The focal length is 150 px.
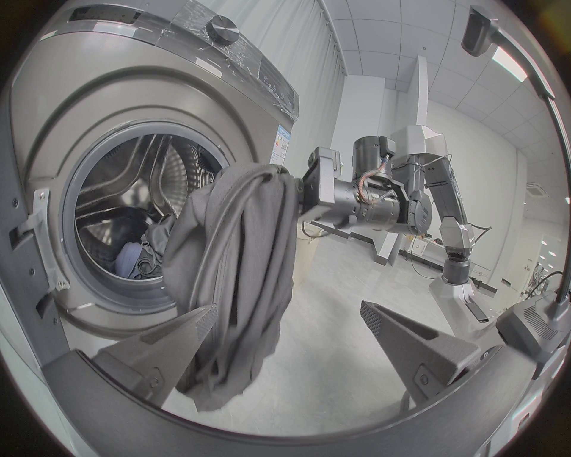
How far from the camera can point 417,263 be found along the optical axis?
2030mm

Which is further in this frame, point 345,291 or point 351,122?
point 351,122

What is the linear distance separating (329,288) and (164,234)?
959 mm

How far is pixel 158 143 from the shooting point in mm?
336

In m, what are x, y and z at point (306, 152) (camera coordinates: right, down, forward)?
(0.254, -0.898, 1.688)

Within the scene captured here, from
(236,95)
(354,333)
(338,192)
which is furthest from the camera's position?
(354,333)

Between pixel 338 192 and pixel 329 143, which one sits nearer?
pixel 338 192

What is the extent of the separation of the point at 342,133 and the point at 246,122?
2.657 metres

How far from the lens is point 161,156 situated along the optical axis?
355mm

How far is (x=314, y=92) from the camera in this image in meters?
1.376

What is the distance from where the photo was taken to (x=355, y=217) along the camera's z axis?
168 mm

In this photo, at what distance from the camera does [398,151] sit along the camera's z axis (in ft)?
0.702

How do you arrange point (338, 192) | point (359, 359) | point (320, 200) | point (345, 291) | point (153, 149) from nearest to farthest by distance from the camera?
1. point (320, 200)
2. point (338, 192)
3. point (153, 149)
4. point (359, 359)
5. point (345, 291)

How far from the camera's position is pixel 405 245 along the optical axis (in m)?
2.100

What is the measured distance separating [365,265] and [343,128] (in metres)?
2.218

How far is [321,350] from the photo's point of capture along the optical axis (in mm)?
516

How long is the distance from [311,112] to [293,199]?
1.883 meters

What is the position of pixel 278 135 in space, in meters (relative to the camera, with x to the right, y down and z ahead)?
(-0.016, -0.233, 0.349)

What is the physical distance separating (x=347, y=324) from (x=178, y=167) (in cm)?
99.6

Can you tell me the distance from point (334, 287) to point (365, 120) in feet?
8.750

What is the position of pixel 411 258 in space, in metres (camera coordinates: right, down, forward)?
(2.080, 0.493, 2.078)

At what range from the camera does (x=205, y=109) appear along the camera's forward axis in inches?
7.43

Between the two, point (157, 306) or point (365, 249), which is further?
point (365, 249)
